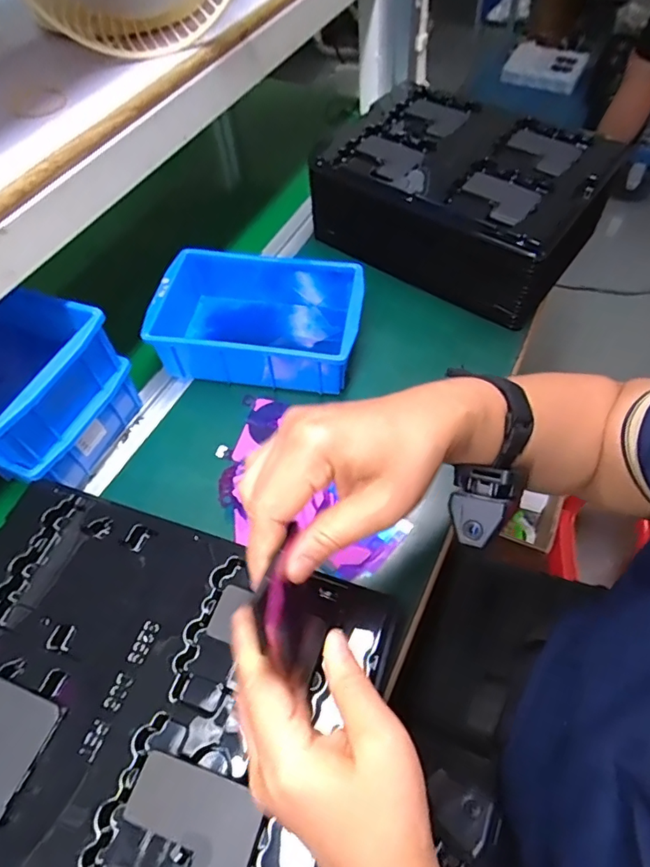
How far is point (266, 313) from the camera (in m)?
0.506
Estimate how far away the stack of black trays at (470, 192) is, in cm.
61.7
